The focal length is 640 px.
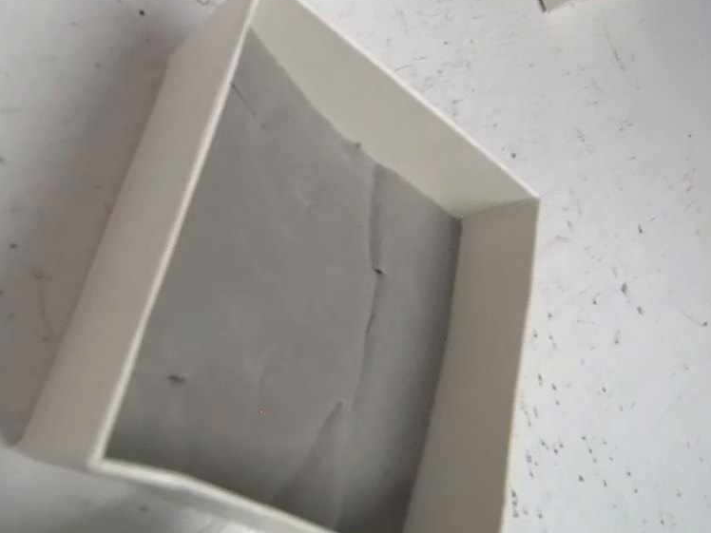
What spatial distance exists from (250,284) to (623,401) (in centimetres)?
14.0

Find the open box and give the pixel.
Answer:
(126, 288)

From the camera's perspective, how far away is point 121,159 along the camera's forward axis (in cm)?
10.9

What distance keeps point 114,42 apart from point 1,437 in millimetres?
67

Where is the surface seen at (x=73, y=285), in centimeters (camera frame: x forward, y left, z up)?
(10.0, 4.7, -0.3)

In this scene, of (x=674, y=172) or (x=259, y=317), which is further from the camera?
(x=674, y=172)

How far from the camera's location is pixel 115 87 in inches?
4.37

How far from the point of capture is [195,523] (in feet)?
0.357

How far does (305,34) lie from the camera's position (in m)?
0.114

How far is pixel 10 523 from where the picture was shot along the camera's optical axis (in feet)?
0.293

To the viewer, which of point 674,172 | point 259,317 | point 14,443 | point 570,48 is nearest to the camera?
point 14,443

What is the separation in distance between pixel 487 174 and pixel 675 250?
0.135 meters

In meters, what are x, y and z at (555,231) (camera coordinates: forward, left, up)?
(0.198, -0.057, 0.010)

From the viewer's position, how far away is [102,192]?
0.106m

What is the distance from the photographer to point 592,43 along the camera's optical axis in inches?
9.18

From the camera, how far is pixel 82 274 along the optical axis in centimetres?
10.1

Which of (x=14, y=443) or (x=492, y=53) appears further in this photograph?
(x=492, y=53)

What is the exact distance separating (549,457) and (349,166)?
95 mm
